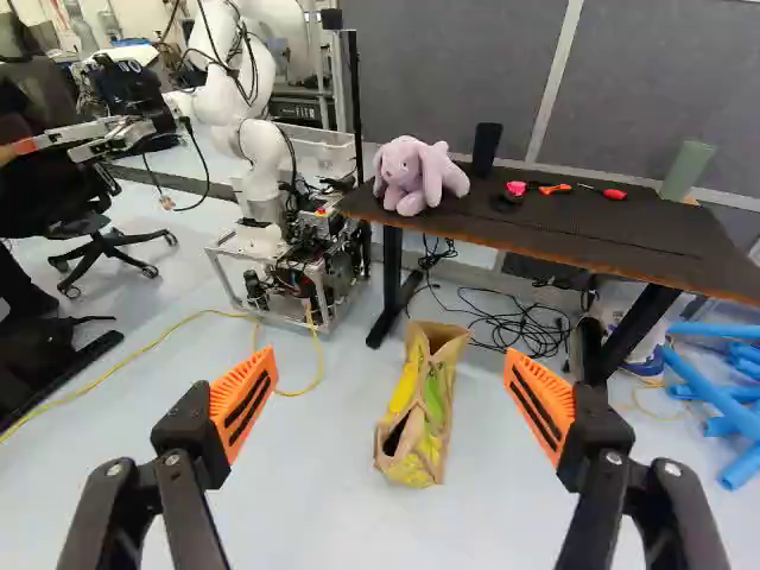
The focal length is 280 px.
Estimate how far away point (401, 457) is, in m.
0.670
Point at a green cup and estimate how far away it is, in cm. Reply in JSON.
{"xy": [688, 170], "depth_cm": 84.9}
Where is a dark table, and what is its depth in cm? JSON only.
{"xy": [594, 232], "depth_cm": 73.9}
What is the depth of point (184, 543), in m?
0.079
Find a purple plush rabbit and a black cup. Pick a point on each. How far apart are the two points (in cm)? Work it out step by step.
Purple plush rabbit: pixel (416, 175), depth ≈ 75.2 cm
Black cup: pixel (486, 147), depth ≈ 98.5 cm
Offset in the image plane ≈ 33.1 cm
Depth offset = 98.5 - 75.2 = 23.3 cm
Straight-line distance = sqrt(offset in the image plane^2 + depth offset^2) = sqrt(33.1^2 + 23.3^2) = 40.5 cm
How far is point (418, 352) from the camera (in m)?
0.899
